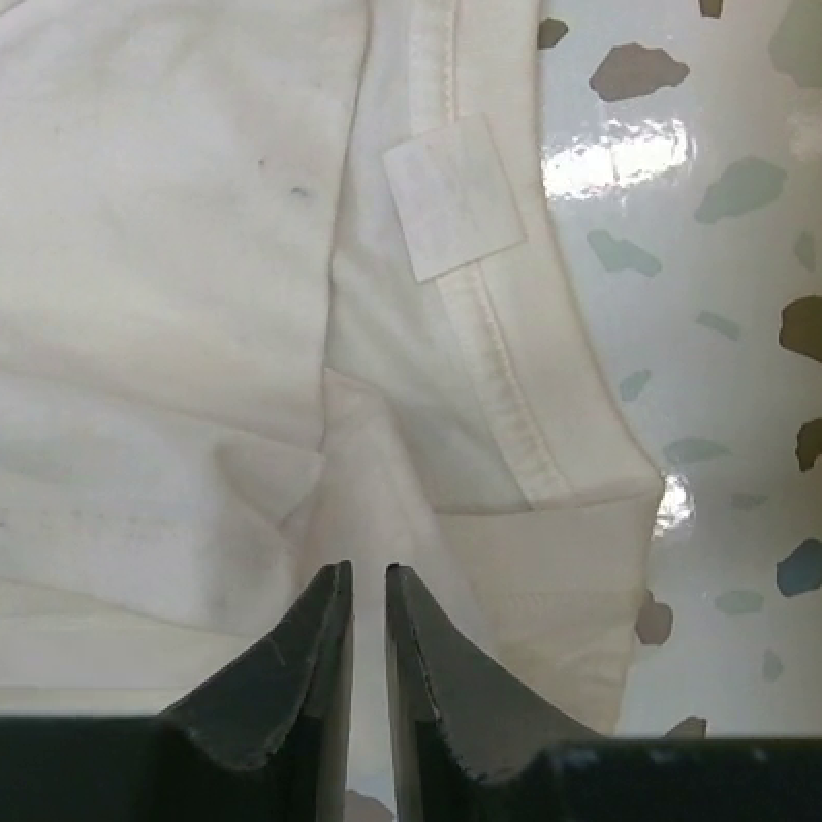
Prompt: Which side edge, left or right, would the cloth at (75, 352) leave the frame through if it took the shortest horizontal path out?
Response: Left.

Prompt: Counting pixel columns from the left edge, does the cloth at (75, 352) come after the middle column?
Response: No.

